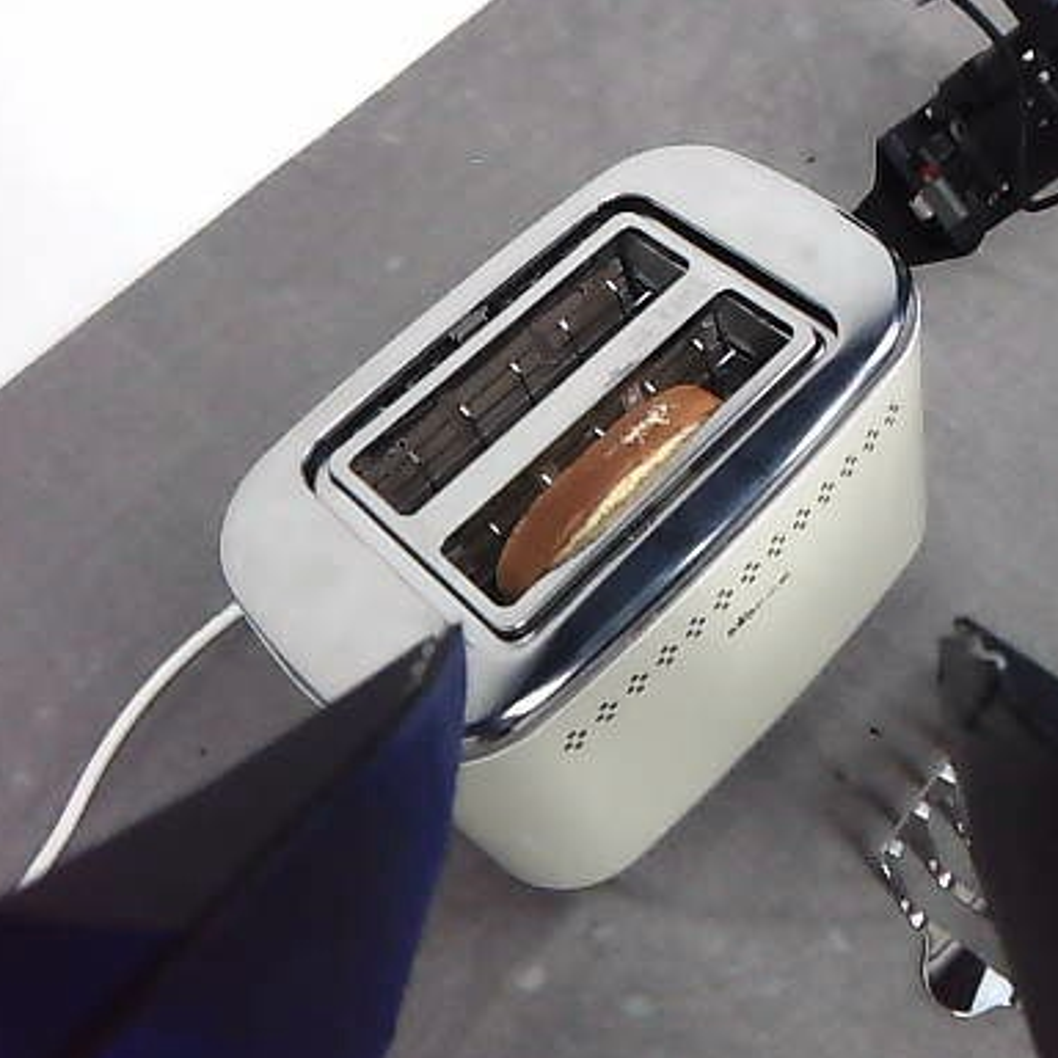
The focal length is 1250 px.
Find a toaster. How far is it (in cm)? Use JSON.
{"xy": [646, 659], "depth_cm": 40.5}
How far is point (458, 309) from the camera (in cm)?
47.0
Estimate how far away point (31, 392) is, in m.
0.736
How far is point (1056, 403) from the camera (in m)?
0.616
